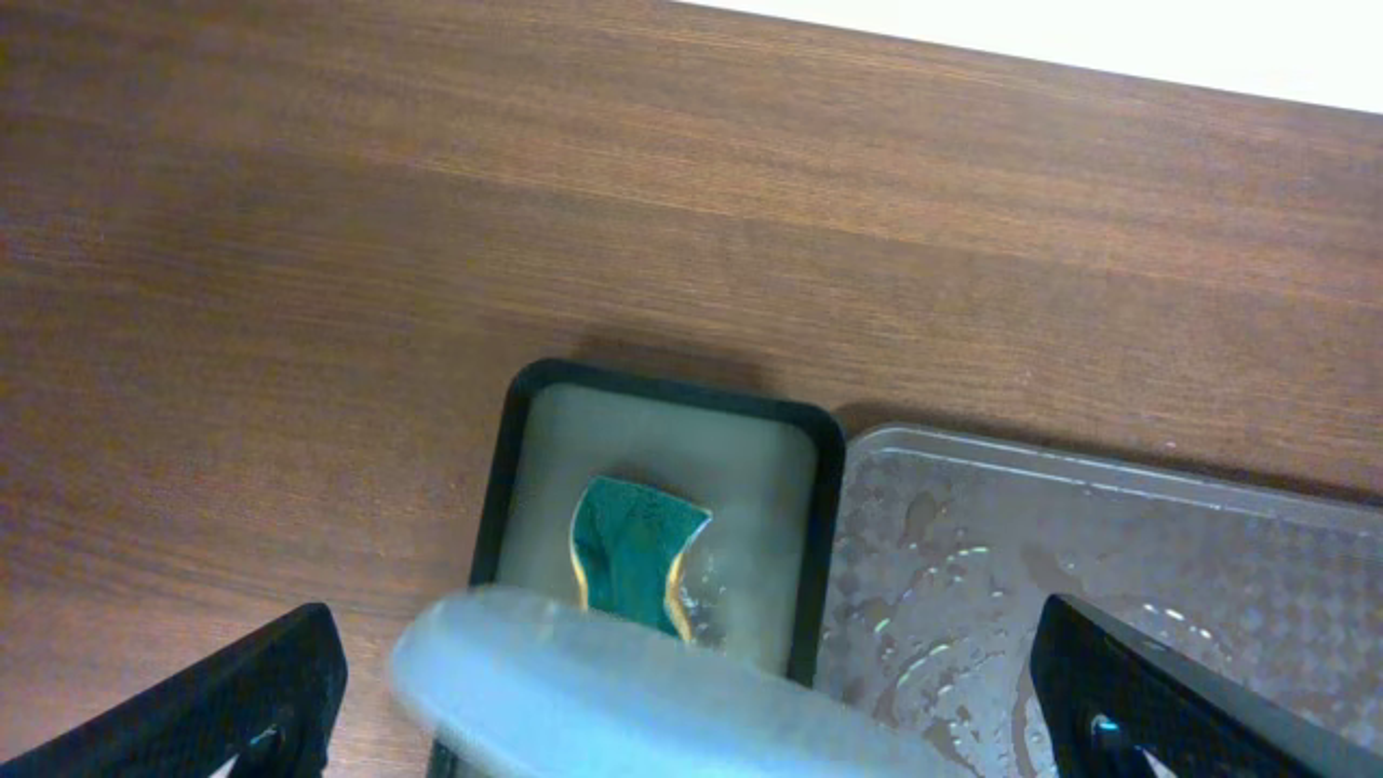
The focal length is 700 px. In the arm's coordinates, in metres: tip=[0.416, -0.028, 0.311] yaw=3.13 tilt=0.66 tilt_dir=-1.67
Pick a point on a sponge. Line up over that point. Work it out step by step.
Sponge: pixel (636, 526)
Going straight down, the gripper lands at: (651, 557)
Gap right in the picture ≈ -0.009 m
Gap up in the picture ≈ 0.016 m
Picture right, in the arm's axes = (cos(yaw), sin(yaw)) = (cos(3.13), sin(3.13)) = (-1.000, 0.012)
Picture up, in the arm's axes = (-sin(yaw), cos(yaw)) = (-0.012, -1.000)
Move = gap right × picture right + gap up × picture up = -0.009 × (-1.000, 0.012) + 0.016 × (-0.012, -1.000) = (0.009, -0.016) m
Goal = tip + move = (0.416, -0.028) + (0.009, -0.016) = (0.425, -0.044) m
Distance to move = √(0.009² + (-0.016)²) = 0.018 m
Already lined up (within 0.02 m)? 0.018 < 0.02, so yes
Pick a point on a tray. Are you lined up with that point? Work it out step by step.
Tray: pixel (986, 526)
Going straight down, the gripper lands at: (651, 557)
Gap right in the picture ≈ 0.203 m
Gap up in the picture ≈ 0.018 m
Picture right, in the arm's axes = (cos(yaw), sin(yaw)) = (cos(3.13), sin(3.13)) = (-1.000, 0.012)
Picture up, in the arm's axes = (-sin(yaw), cos(yaw)) = (-0.012, -1.000)
Move = gap right × picture right + gap up × picture up = 0.203 × (-1.000, 0.012) + 0.018 × (-0.012, -1.000) = (-0.203, -0.016) m
Goal = tip + move = (0.416, -0.028) + (-0.203, -0.016) = (0.213, -0.044) m
Distance to move = √((-0.203)² + (-0.016)²) = 0.204 m
Lined up (within 0.02 m)? 0.204 ≥ 0.02, so no
